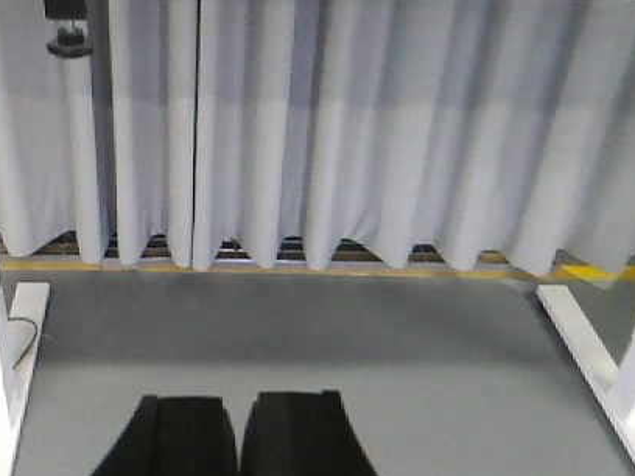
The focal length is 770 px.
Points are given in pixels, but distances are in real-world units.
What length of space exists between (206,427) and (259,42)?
1283 millimetres

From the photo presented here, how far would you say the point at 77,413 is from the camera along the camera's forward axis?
124.7 cm

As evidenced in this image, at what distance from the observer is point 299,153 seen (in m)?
1.506

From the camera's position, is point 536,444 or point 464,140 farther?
point 464,140

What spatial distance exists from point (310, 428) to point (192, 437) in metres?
0.017

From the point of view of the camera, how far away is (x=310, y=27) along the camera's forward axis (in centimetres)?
135.6

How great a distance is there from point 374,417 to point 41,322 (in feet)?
2.056

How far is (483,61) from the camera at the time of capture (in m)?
1.438

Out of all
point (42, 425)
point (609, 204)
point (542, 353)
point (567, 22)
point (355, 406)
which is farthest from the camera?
point (609, 204)

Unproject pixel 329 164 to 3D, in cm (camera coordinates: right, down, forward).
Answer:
(2.2, -14.0, 146.7)

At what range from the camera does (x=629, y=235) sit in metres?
1.680

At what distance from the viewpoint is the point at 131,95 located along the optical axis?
4.430 feet

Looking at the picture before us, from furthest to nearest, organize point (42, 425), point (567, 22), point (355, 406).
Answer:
point (567, 22) → point (355, 406) → point (42, 425)

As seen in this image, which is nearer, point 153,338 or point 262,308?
point 153,338

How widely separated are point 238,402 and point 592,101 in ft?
2.769

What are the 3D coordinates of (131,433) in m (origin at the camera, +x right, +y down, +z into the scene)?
(-0.026, 0.028, 0.107)

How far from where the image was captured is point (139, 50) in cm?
131.0

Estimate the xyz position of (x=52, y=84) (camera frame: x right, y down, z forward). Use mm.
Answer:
(-478, -278, 1354)

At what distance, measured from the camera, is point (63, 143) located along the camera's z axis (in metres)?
1.422

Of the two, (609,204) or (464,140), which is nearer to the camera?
(464,140)

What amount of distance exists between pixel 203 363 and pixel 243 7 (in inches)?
24.83

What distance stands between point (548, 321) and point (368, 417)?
48.6cm

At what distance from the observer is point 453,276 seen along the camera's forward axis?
168.6cm
